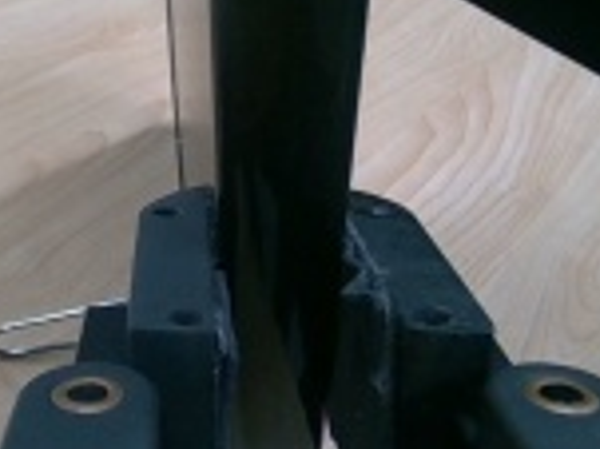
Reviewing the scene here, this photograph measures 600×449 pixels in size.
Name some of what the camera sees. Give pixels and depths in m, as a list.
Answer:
- board (284, 73): 0.076 m

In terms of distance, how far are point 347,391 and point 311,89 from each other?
0.033 m

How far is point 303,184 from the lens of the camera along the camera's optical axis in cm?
8.2

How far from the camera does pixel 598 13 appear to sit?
0.925 meters

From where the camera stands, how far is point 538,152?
0.534m

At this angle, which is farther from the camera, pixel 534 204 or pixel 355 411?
pixel 534 204

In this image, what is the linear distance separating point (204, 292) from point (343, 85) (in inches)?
0.98

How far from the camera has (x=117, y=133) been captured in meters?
0.403

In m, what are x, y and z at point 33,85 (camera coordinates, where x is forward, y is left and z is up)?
(0.407, 0.129, 0.068)

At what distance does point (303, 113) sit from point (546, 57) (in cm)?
60.7

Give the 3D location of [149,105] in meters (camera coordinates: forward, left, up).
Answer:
(0.430, 0.077, 0.060)

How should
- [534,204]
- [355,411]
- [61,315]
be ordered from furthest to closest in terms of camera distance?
[534,204], [61,315], [355,411]

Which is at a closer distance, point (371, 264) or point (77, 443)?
point (77, 443)

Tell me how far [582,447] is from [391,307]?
0.022 m

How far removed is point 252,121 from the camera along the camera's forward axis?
80 mm

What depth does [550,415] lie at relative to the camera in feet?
0.244

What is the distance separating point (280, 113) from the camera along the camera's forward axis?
78 mm

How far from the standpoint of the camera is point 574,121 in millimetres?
585
